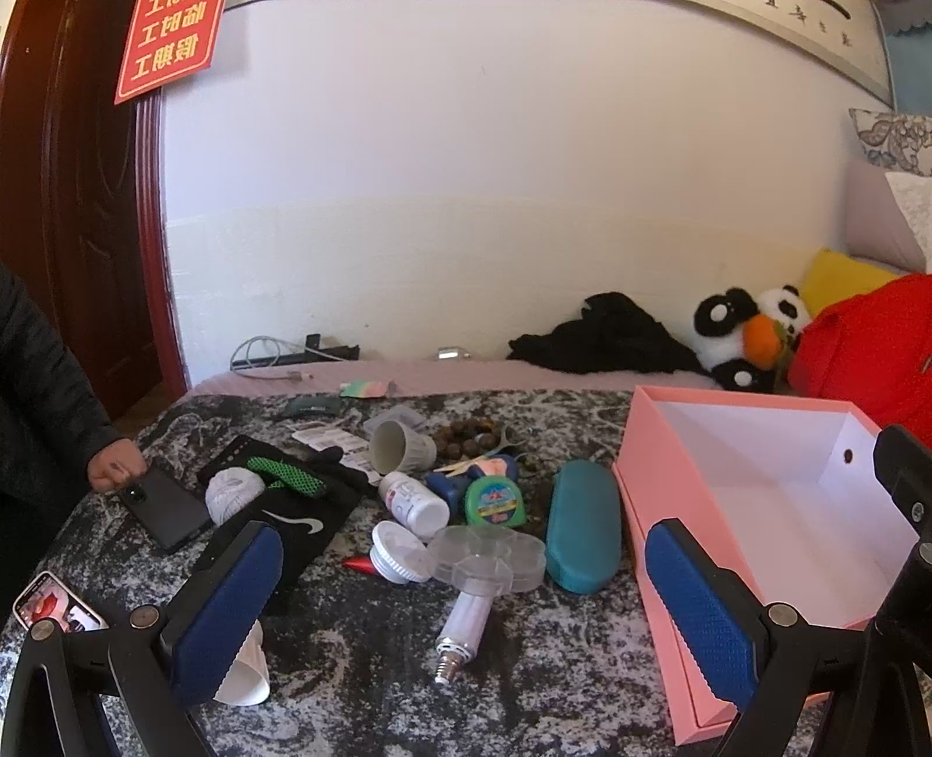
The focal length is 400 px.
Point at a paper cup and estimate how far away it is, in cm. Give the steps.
Position in the image: (396, 448)
Endpoints: (370, 449), (434, 442)
Span in pixels = sqrt((434 - 370)^2 + (449 - 442)^2) = 64 px
Actual span ≈ 7.5 cm
Depth = focal length * actual span / span in pixels = 400 * 7.5 / 64 = 46.9 cm
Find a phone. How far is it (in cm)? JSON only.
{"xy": [160, 503], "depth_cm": 35.4}
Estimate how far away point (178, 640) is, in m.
0.05
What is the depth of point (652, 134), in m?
0.62
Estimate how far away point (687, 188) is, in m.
0.67
